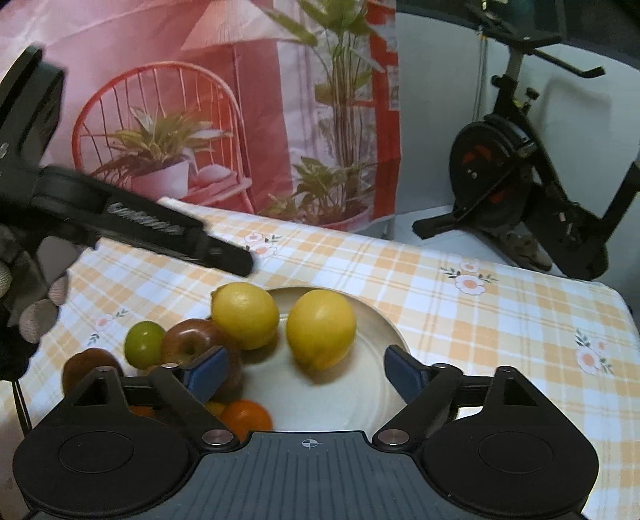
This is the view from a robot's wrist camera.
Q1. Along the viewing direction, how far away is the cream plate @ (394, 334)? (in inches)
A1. Looks like 9.1 inches.

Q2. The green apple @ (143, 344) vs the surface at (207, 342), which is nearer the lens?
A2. Looks like the surface at (207, 342).

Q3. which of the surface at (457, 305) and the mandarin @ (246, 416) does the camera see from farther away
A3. It's the surface at (457, 305).

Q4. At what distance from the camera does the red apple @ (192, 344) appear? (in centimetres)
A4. Looks like 19.9 centimetres.

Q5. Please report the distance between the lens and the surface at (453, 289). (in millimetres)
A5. Somewhere near 304 millimetres.

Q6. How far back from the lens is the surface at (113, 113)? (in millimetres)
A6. It's 460 millimetres away.

